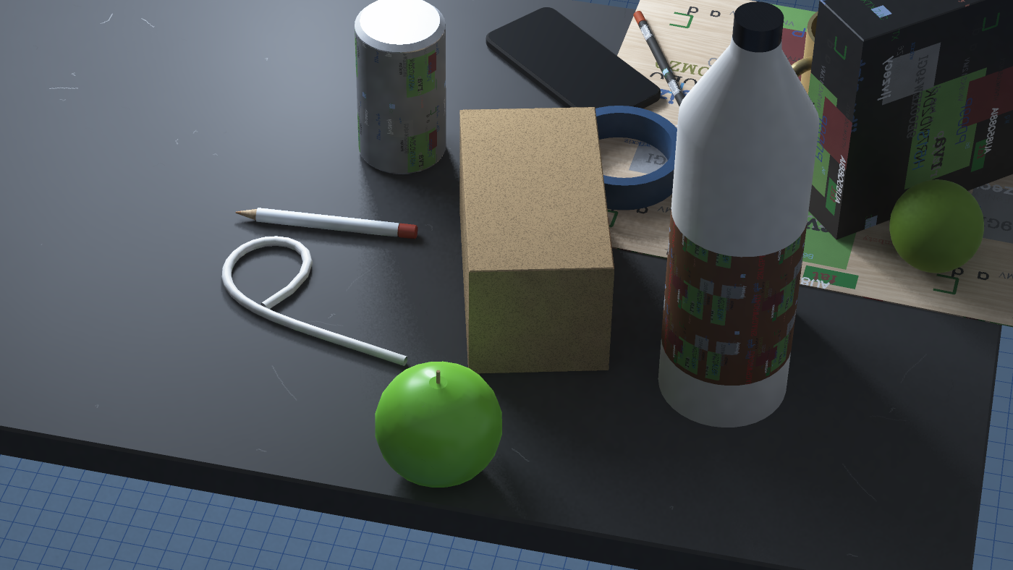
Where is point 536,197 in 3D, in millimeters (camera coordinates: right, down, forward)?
(21, -60, 1725)

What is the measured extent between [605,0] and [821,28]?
190.1 cm

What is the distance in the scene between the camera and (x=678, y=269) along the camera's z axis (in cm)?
163.5

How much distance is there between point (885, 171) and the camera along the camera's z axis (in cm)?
181.9

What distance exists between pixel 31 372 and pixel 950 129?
0.676 metres

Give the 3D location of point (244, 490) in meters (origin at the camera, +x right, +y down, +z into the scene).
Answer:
(-0.174, 0.137, 1.680)

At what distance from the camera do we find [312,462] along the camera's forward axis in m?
1.673

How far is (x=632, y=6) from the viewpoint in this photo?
363.7cm

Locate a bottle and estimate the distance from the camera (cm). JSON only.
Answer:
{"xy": [737, 228], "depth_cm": 158.1}

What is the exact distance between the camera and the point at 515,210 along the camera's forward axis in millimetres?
1715

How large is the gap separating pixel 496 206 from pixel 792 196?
23.4 centimetres

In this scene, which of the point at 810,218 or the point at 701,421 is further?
the point at 810,218

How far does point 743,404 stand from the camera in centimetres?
168.9

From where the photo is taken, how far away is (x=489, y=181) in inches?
68.37

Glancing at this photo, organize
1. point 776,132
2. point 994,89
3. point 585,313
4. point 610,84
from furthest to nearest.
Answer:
point 610,84 → point 994,89 → point 585,313 → point 776,132

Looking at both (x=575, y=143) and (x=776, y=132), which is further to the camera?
(x=575, y=143)

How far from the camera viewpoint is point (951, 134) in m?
1.831

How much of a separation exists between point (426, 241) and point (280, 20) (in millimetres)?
293
